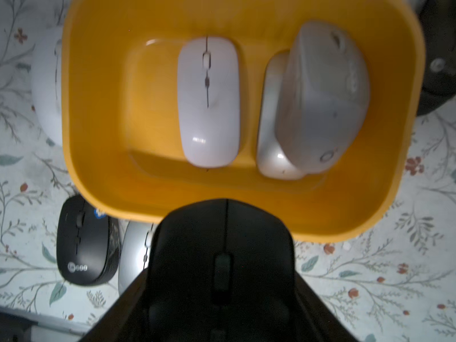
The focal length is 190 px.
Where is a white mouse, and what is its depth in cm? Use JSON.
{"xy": [208, 79], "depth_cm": 17.0}
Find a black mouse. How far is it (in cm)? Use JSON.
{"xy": [88, 240], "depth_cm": 19.6}
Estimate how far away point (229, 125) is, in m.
0.172
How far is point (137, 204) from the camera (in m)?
0.171
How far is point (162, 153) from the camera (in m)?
0.205
